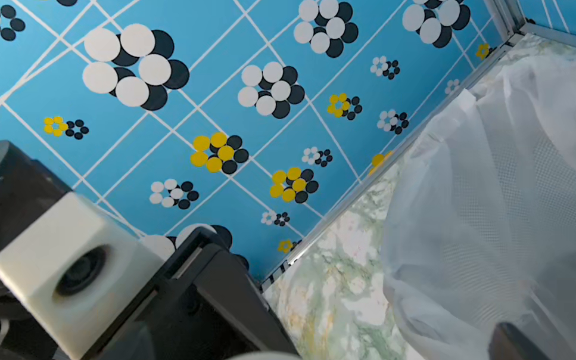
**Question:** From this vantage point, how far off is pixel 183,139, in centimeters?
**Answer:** It's roughly 68.1 centimeters from the lens.

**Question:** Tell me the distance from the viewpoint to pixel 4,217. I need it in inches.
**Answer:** It's roughly 5.4 inches from the lens.

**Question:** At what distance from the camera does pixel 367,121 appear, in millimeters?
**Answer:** Close to 763 millimeters.

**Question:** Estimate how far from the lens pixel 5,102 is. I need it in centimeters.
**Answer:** Looks like 58.2 centimeters.

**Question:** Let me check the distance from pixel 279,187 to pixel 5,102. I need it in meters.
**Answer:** Looks like 0.452 meters.

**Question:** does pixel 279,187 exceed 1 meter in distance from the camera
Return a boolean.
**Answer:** false

